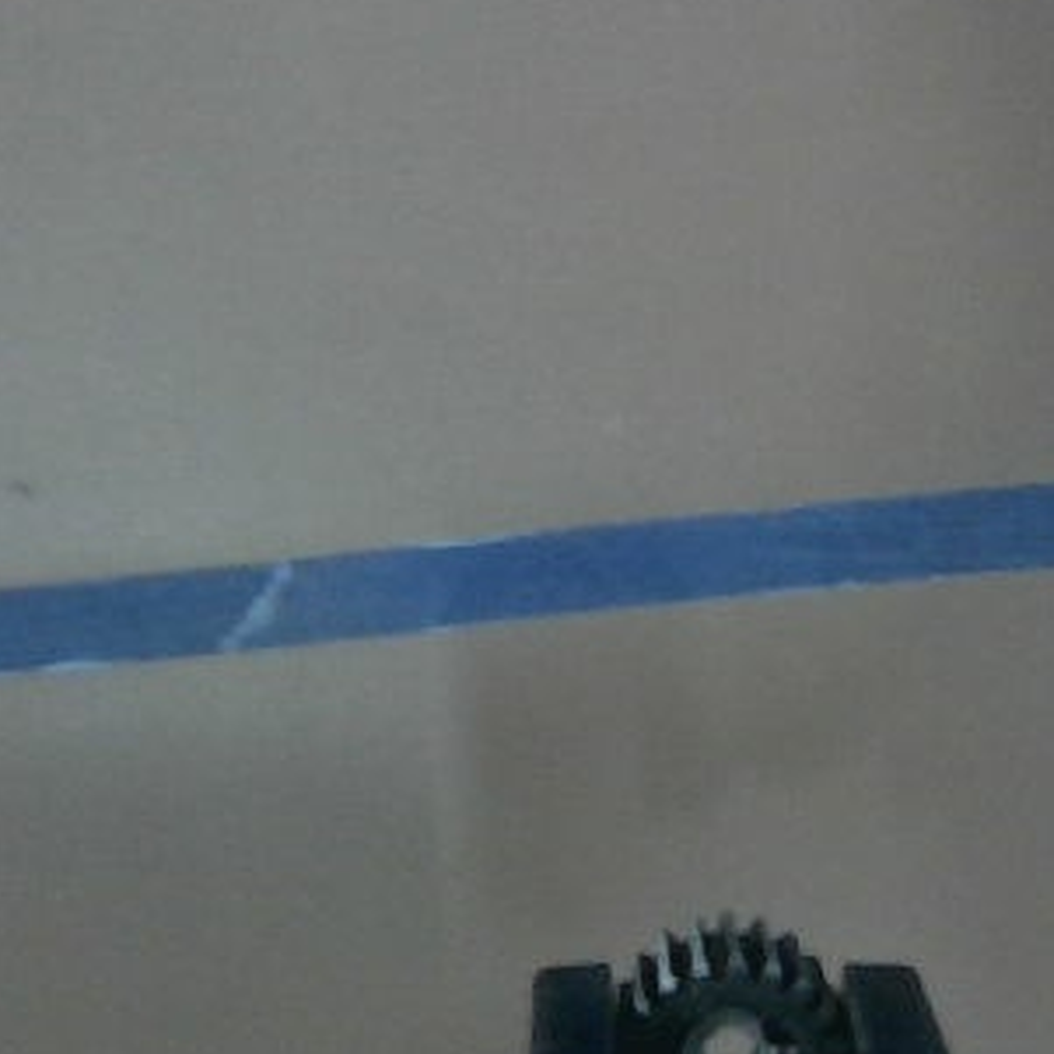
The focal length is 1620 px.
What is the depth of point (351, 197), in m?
0.18
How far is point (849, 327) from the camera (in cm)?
18.7
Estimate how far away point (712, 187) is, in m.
0.18
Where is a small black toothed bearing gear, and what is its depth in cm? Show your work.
Location: (733, 1020)
Opposite edges: (618, 1048), (849, 1048)
Span in the image = 849 - 618 = 231 px
Physical span ~ 2.0 cm
Distance from the camera = focal length * physical span / span in the image = 1620 * 2.0 / 231 = 14.0 cm
